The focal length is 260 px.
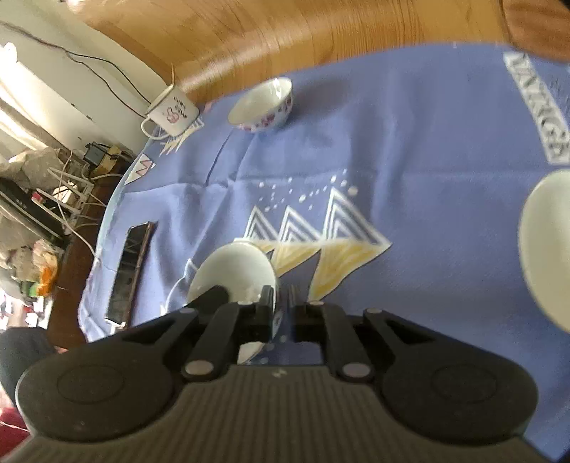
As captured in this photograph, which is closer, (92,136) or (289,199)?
(289,199)

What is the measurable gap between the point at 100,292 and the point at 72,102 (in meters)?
0.52

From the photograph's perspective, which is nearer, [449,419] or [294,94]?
[449,419]

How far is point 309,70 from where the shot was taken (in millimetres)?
344

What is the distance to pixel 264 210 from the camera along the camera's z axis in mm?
254

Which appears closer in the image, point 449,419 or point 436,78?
point 449,419

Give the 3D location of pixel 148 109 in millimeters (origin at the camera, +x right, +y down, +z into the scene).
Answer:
(-279, -257, 487)

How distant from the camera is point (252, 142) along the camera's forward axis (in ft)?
1.06

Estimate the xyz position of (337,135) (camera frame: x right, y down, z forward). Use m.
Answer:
(0.059, -0.090, 0.243)

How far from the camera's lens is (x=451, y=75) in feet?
0.65

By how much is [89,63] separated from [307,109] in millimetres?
667

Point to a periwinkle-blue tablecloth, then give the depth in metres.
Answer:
(427, 142), 0.186 metres

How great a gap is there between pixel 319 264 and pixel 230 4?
0.45 meters

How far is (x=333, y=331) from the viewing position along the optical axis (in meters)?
0.08

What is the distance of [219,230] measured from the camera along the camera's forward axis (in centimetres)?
27.5

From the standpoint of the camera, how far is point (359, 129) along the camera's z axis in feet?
0.76

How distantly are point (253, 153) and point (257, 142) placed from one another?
0.02 meters

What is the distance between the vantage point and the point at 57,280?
1.760 feet
